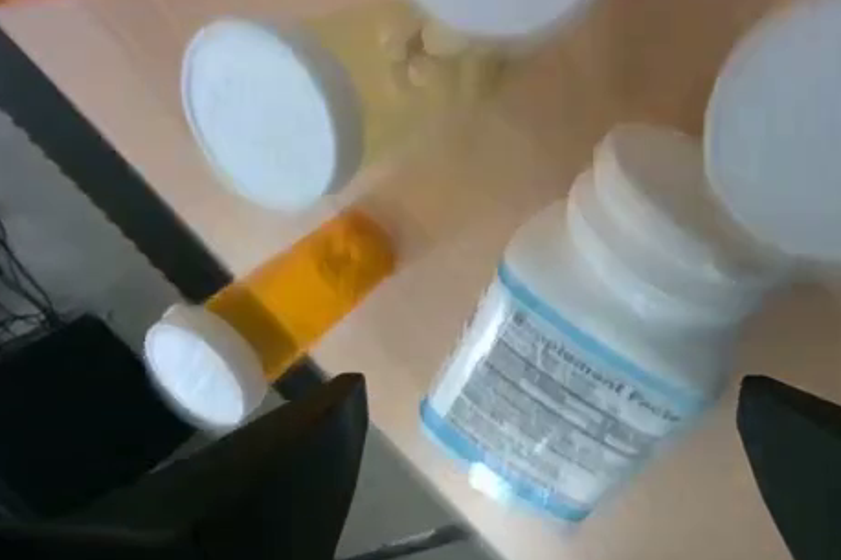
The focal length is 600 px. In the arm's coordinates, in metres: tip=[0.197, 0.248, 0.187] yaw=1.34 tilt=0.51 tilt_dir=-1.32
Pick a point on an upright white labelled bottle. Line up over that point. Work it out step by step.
Upright white labelled bottle: pixel (590, 382)
Spot straight below the gripper: (557, 399)
Error right in the image ≈ 0.007 m
Error up in the image ≈ 0.010 m
Image right, in the arm's axes = (cos(yaw), sin(yaw)) = (cos(1.34), sin(1.34)) = (0.229, 0.973)
Image up, in the arm's axes = (-sin(yaw), cos(yaw)) = (-0.973, 0.229)
Move = error right * image right + error up * image up = 0.007 * (0.229, 0.973) + 0.010 * (-0.973, 0.229) = (-0.008, 0.009) m
New position = tip + move = (0.197, 0.248) + (-0.008, 0.009) = (0.189, 0.257) m
Length of the move = sqrt((-0.008)^2 + 0.009^2) = 0.012 m
Lined up already (within 0.02 m)? 0.012 < 0.02, so yes
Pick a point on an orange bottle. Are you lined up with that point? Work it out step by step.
Orange bottle: pixel (278, 318)
Spot straight below the gripper: (557, 399)
Error right in the image ≈ -0.068 m
Error up in the image ≈ 0.000 m
Image right, in the arm's axes = (cos(yaw), sin(yaw)) = (cos(1.34), sin(1.34)) = (0.229, 0.973)
Image up, in the arm's axes = (-sin(yaw), cos(yaw)) = (-0.973, 0.229)
Move = error right * image right + error up * image up = -0.068 * (0.229, 0.973) + 0.000 * (-0.973, 0.229) = (-0.016, -0.066) m
New position = tip + move = (0.197, 0.248) + (-0.016, -0.066) = (0.181, 0.182) m
Length of the move = sqrt((-0.016)^2 + (-0.066)^2) = 0.068 m
Lined up (within 0.02 m)? 0.068 >= 0.02, so no
